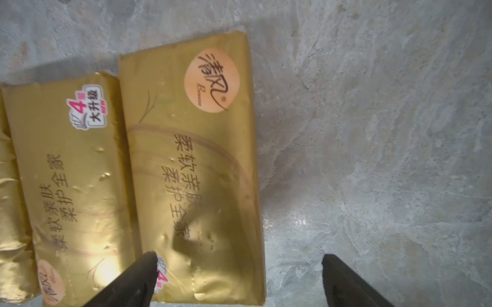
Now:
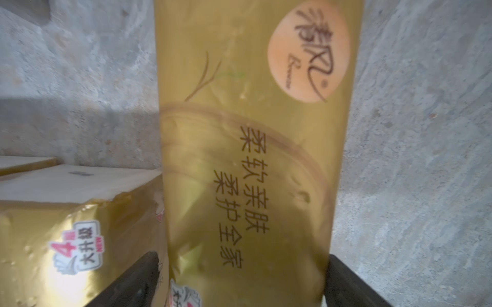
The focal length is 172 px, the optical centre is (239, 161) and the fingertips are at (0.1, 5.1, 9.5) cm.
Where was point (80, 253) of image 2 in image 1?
[89, 110]
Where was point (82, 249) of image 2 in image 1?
[91, 107]
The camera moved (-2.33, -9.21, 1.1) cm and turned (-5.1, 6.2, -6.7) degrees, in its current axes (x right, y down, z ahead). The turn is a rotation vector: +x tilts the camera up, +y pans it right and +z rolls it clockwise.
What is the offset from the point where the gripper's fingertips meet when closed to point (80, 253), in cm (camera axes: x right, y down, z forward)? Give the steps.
Match in image 1: (89, 110)
Lens distortion: small
With the camera's turn undone = (89, 110) rotated by (5.1, -6.2, 6.7) degrees = (55, 65)
Parallax in y = 65 - 253 = -188 px
Pixels from centre = 65 - 161 = -96 px
Depth = (focal length × move down - pixels from centre × move ahead) / parallax = (172 × (-9.21) - (-96) × 1.1) / (-188) = (-1584.12 - (-105.6)) / (-188) = -1478.52 / (-188) = 7.9 cm
Right of the camera ≈ -7.3 cm
Down from the camera ≈ 3.9 cm
Offset = (right, down, depth) - fingertips = (-7.3, 3.9, 7.9) - (0.1, 5.1, 9.5) = (-7.4, -1.2, -1.6) cm
Between the fingers? no
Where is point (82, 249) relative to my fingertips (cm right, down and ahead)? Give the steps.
Match in image 1: (91, 107)
Lens distortion: small
With the camera's turn undone = (91, 107) rotated by (5.1, -6.2, 6.7) degrees = (58, 62)
Parallax in y = 62 - 249 = -187 px
Pixels from centre = 62 - 161 = -99 px
Depth = (focal length × move down - pixels from centre × move ahead) / parallax = (172 × (-9.21) - (-99) × 1.1) / (-187) = (-1584.12 - (-108.9)) / (-187) = -1475.22 / (-187) = 7.9 cm
Right of the camera ≈ -7.2 cm
Down from the camera ≈ 3.7 cm
Offset = (right, down, depth) - fingertips = (-7.2, 3.7, 7.9) - (0.1, 5.1, 9.5) = (-7.3, -1.4, -1.6) cm
Between the fingers? no
